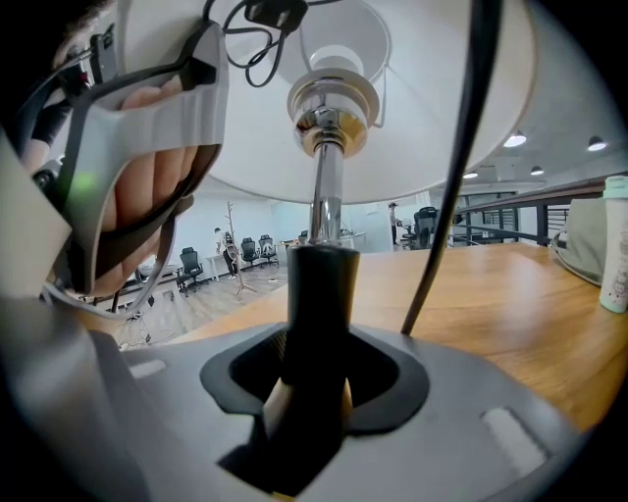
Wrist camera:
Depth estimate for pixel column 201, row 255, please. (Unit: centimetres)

It's roughly 370.0 cm from the lens.

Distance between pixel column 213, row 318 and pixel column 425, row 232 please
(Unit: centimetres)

Just about 351.2 cm.

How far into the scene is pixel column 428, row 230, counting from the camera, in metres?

Around 2.127 m.

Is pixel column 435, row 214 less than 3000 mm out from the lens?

yes

